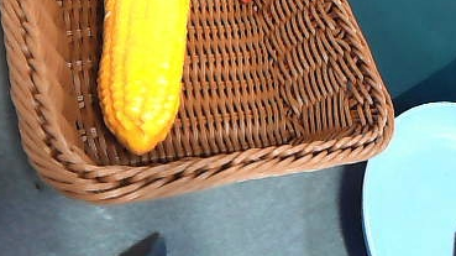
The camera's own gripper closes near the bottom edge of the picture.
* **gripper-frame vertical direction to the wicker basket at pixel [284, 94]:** down
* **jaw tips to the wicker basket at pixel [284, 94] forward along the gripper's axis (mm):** 249
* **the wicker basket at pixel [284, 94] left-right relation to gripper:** left
